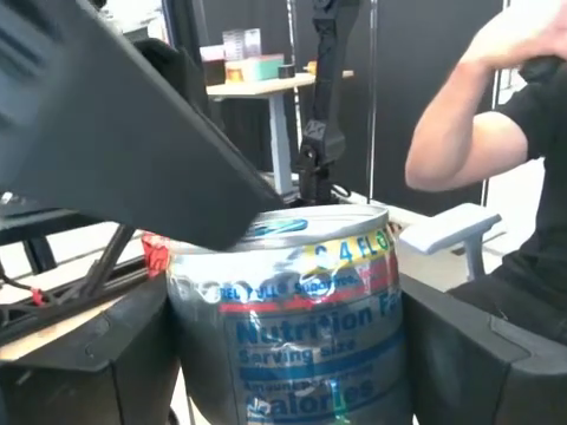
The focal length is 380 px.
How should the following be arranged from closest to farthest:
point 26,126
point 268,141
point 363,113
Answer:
point 26,126 → point 363,113 → point 268,141

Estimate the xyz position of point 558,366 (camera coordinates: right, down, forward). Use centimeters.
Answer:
(4.0, 2.3, 5.9)

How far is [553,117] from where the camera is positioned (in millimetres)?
594

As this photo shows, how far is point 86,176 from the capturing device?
0.186ft

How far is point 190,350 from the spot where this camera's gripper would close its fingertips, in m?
0.039

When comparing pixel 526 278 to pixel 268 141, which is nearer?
pixel 526 278

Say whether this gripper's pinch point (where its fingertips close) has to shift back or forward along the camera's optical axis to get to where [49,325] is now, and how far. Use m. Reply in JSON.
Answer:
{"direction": "forward", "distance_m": 0.394}

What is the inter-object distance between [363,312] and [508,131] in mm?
628

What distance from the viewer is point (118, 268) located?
60.1 centimetres

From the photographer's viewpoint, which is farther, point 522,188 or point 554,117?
point 522,188

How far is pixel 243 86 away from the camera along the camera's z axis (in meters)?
2.296

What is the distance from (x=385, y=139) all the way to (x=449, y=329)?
2493mm

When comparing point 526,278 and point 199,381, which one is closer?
point 199,381

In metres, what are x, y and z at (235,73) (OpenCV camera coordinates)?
(-0.305, -0.873, 2.396)

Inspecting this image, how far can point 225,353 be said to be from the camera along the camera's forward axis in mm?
72

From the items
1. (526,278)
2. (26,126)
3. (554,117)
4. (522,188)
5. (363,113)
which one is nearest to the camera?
(26,126)

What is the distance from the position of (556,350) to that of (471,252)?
87.2 centimetres

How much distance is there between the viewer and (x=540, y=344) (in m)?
0.067

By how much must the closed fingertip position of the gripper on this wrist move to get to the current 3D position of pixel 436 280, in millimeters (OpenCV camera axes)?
(717, 302, 1761)

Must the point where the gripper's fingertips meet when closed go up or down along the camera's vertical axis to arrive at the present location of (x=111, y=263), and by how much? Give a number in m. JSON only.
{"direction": "down", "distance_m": 0.056}

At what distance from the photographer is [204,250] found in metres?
0.072

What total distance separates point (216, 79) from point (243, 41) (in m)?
0.397

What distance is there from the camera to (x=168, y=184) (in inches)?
2.42

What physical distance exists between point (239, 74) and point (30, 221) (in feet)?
6.160

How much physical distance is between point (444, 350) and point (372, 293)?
1.9 centimetres

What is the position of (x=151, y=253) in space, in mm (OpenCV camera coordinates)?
(-172, 53, 485)

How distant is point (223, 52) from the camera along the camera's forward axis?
2.459 metres
